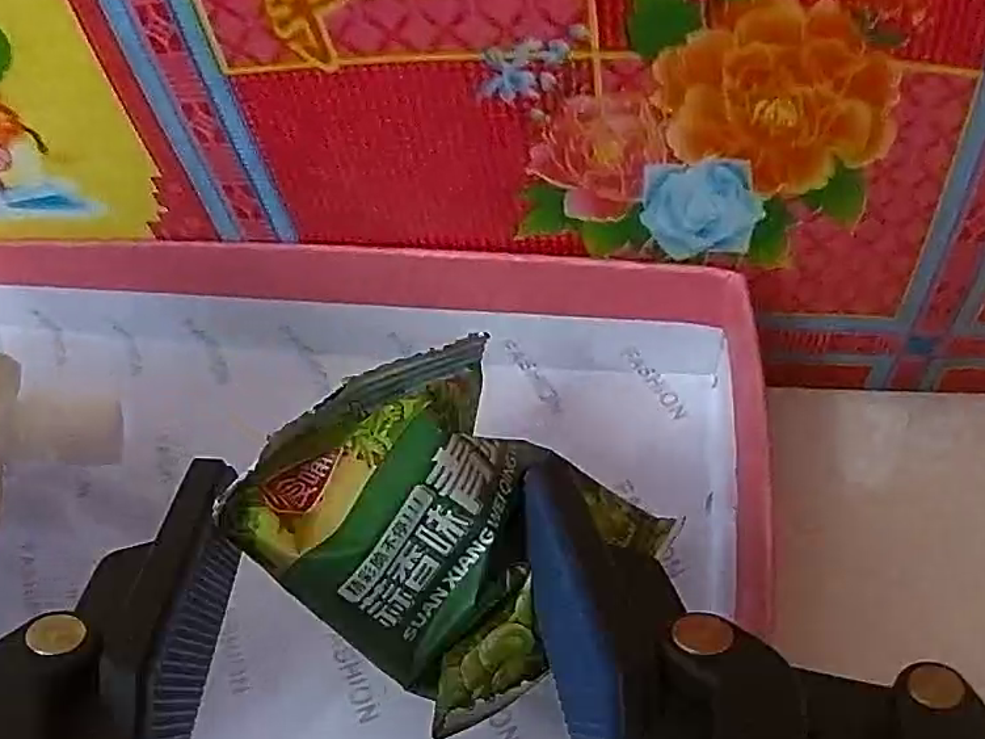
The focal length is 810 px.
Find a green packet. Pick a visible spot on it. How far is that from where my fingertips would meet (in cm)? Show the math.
Where the fingertips would meet: at (391, 494), depth ~ 12.9 cm
Green packet: at (387, 515), depth ~ 10.6 cm
Forward = object depth - fingertip depth = 10.6 - 12.9 = -2.3 cm
Right of the fingertips ~ -0.1 cm
Down from the fingertips ~ -0.4 cm
Straight-line distance = sqrt(forward**2 + right**2 + down**2) = sqrt((-2.3)**2 + (-0.1)**2 + (-0.4)**2) = 2.3 cm
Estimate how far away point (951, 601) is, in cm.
12.0
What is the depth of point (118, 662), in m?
0.071
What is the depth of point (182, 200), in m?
0.172
